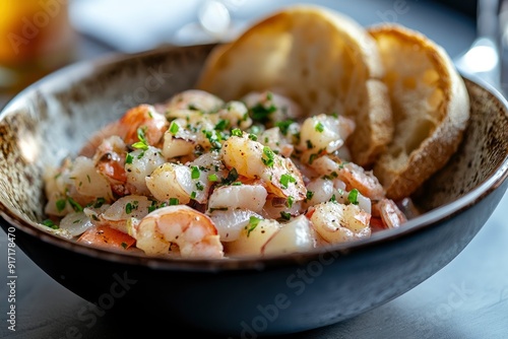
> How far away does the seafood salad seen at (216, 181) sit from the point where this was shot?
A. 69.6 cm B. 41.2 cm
B
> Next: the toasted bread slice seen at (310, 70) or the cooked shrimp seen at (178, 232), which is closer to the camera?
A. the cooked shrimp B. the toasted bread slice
A
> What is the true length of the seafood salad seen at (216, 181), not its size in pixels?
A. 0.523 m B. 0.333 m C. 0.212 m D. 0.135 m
D
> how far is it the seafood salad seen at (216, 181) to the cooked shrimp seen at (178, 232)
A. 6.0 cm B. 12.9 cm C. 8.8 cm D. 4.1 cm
D
